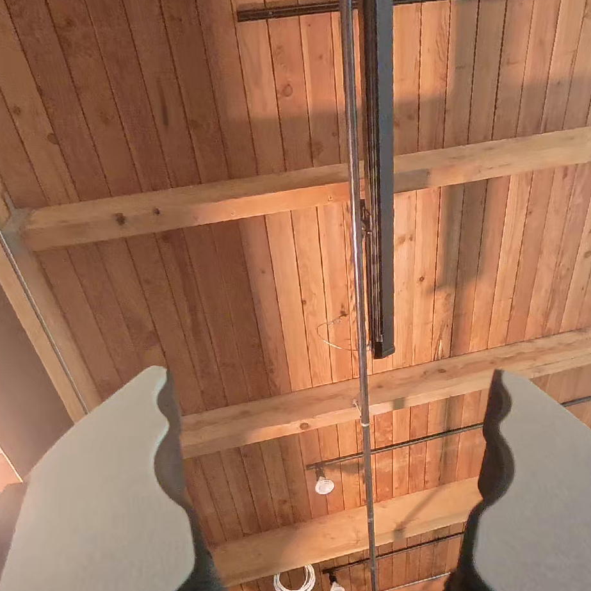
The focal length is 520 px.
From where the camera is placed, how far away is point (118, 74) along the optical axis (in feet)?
7.460

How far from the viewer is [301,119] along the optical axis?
2466mm

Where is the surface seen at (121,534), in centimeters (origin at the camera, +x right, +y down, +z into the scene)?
(-2.6, 3.7, 7.4)

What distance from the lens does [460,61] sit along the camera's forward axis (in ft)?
8.165

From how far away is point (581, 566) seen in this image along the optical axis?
64 millimetres

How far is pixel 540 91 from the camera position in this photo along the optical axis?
102.90 inches

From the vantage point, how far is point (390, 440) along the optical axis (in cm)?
342.2

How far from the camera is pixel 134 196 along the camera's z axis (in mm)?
2404

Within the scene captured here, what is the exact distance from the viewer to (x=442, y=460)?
11.879 feet

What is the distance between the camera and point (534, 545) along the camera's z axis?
0.223 ft
